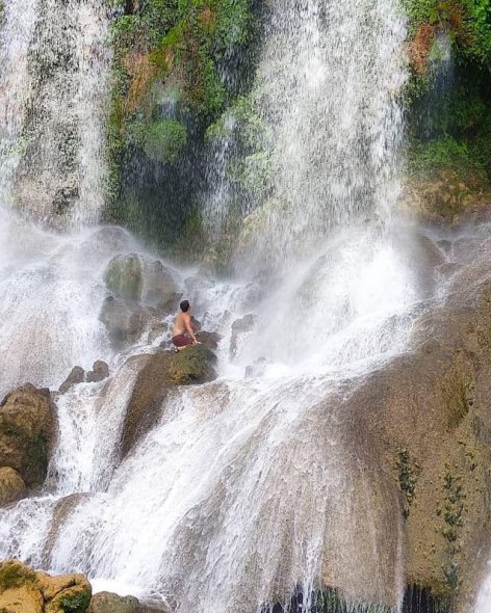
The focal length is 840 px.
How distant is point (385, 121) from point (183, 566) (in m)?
10.7

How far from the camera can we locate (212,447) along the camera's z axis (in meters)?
10.8

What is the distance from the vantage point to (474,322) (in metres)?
10.8

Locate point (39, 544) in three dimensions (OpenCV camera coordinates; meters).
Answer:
(-2.51, 2.90, 10.44)

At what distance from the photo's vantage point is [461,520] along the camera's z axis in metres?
8.85

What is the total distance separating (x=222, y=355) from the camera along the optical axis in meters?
14.7

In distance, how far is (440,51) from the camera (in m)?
16.4

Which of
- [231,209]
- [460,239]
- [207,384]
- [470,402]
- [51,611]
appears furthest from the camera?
[231,209]

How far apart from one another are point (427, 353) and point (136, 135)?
10.8 metres

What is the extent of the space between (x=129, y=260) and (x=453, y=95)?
7.44 metres

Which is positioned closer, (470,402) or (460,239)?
(470,402)

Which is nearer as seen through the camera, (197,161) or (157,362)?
(157,362)

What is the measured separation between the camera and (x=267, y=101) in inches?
717

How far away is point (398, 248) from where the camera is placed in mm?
14742

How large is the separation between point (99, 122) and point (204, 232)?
12.9 feet

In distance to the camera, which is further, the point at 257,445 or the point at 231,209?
the point at 231,209

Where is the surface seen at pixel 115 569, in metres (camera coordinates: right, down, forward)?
(-1.48, 3.01, 9.80)

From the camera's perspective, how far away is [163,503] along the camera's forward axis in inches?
407

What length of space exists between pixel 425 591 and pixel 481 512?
104 cm

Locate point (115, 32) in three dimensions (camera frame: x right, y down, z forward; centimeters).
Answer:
(-314, -665, 2020)

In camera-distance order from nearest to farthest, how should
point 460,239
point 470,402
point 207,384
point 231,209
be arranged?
point 470,402 → point 207,384 → point 460,239 → point 231,209

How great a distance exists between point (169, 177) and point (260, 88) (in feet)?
9.41

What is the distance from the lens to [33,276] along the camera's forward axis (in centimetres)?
1705
